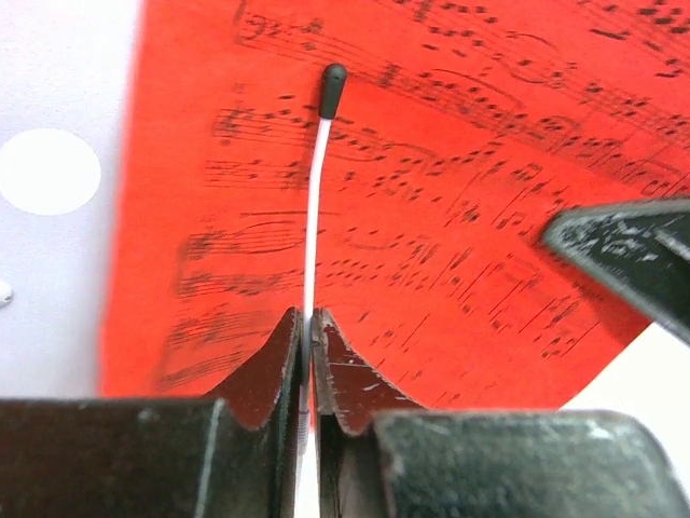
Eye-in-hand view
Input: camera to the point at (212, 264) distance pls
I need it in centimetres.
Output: 13.0 centimetres
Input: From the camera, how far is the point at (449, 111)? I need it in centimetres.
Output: 13.1 centimetres
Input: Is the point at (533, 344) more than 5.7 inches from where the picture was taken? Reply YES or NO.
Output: YES
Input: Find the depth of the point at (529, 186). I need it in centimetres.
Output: 15.9 centimetres
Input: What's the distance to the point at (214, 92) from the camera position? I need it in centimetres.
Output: 10.3 centimetres
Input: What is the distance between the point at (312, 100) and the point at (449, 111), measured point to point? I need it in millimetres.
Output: 40 millimetres
